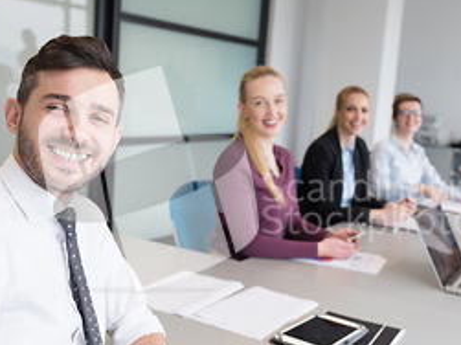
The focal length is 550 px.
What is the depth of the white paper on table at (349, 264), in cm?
203.7
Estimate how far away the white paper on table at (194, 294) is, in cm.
162.2
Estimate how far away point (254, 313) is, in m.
1.51
